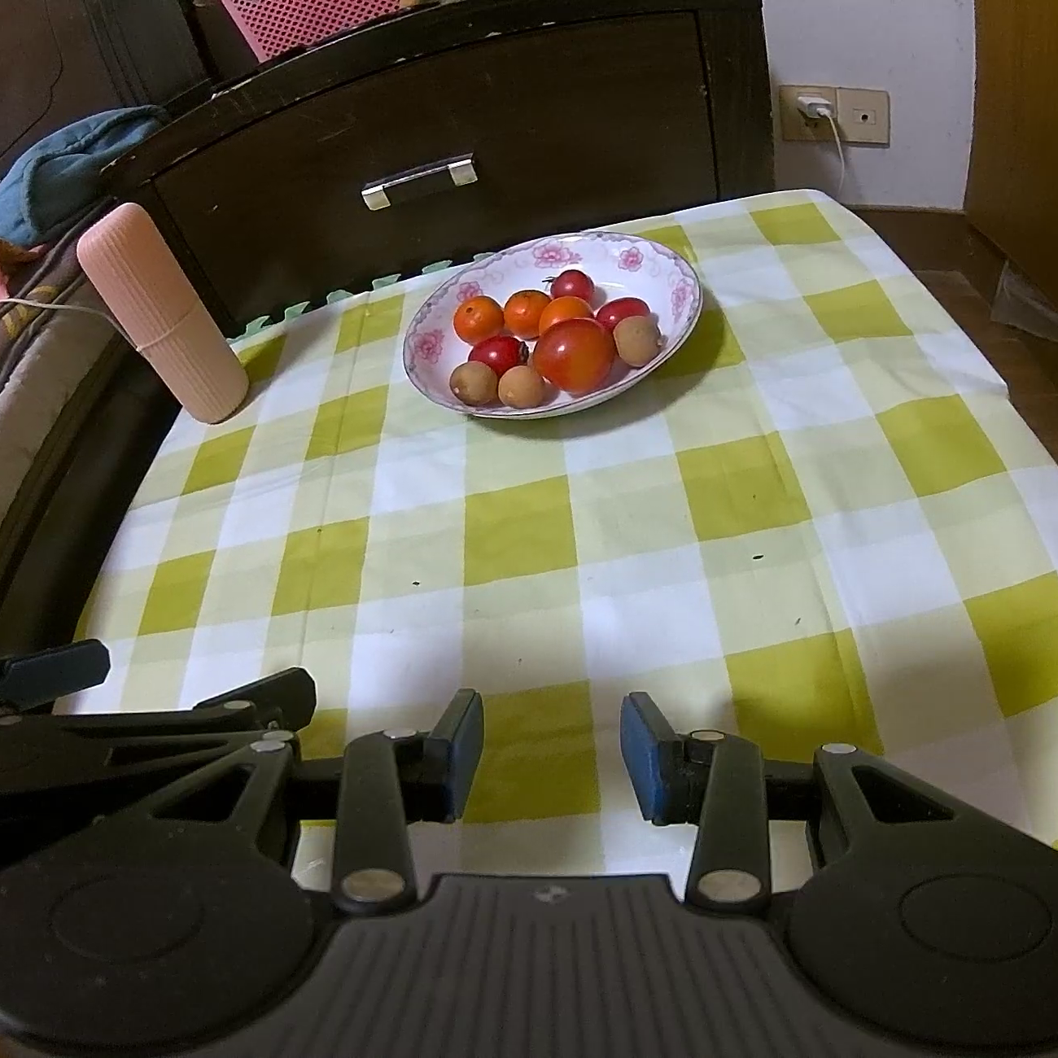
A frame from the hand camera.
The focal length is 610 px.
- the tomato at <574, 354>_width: 1.6 inches
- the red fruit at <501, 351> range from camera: 12.8 inches
